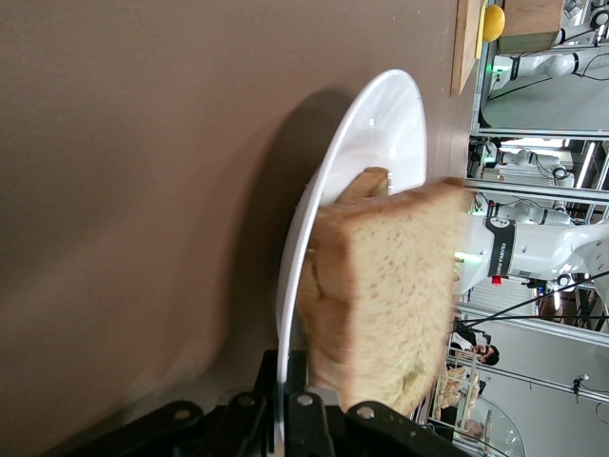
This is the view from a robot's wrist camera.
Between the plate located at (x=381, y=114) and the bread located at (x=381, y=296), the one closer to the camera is the bread.
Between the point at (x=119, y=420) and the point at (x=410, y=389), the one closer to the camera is the point at (x=119, y=420).
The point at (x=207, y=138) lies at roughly 12.2 cm from the camera.
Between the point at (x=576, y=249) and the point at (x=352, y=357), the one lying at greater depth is the point at (x=576, y=249).
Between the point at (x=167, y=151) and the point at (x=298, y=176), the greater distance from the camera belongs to the point at (x=298, y=176).
